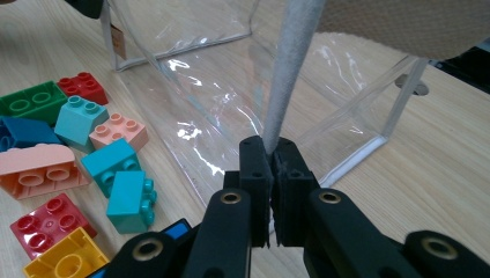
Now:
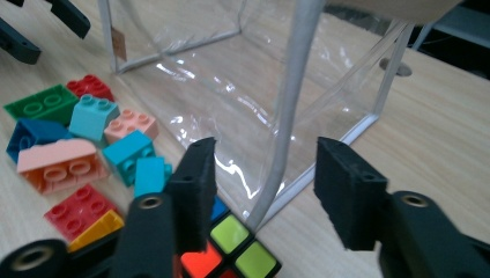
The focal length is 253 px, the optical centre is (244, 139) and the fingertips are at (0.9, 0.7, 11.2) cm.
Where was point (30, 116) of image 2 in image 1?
[15, 114]
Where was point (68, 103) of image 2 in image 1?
[56, 102]
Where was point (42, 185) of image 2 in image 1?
[17, 190]
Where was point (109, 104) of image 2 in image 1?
[97, 107]
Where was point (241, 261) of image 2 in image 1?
out of view
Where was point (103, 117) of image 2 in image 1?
[89, 121]
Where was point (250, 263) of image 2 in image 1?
out of view
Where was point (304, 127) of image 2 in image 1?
[306, 148]
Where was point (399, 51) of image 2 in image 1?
[418, 69]
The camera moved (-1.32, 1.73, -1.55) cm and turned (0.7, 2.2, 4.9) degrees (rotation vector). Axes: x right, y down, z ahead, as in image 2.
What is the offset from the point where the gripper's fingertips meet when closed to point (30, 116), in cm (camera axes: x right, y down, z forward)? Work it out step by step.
Match in image 1: (15, 114)
Lens distortion: small
With the camera's turn undone = (15, 114) rotated by (-0.7, -2.2, -4.9) degrees = (-4, 137)
Parallax in x = -4 - 30 = -34 px
Pixels from centre = -4 - 244 = -248 px
Depth = (focal length * move right - pixels from centre * move ahead) / parallax = (253 * (-1.32) - (-248) * (-1.55)) / (-34) = (-333.96 - 384.4) / (-34) = -718.36 / (-34) = 21.1 cm
Right of the camera ~ -18.1 cm
Down from the camera ~ -1.9 cm
From the fingertips = (right, down, depth) - fingertips = (-18.1, -1.9, 21.1) - (0.9, 0.7, 11.2) = (-19.0, -2.6, 9.9) cm
Is that point where the fingertips would close? no
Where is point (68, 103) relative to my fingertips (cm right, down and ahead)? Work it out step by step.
Match in image 1: (56, 102)
Lens distortion: small
With the camera's turn undone = (56, 102) rotated by (-0.7, -2.2, -4.9) degrees = (38, 121)
Parallax in x = 38 - 68 = -30 px
Pixels from centre = 38 - 244 = -206 px
Depth = (focal length * move right - pixels from centre * move ahead) / parallax = (253 * (-1.32) - (-206) * (-1.55)) / (-30) = (-333.96 - 319.3) / (-30) = -653.26 / (-30) = 21.8 cm
Right of the camera = (x - centre x) * depth / focal length = (68 - 244) * 21.8 / 253 = -15.2 cm
Down from the camera = (y - centre y) * depth / focal length = (103 - 139) * 21.8 / 253 = -3.1 cm
From the fingertips = (right, down, depth) - fingertips = (-15.2, -3.1, 21.8) - (0.9, 0.7, 11.2) = (-16.1, -3.8, 10.6) cm
Is that point where the fingertips would close? no
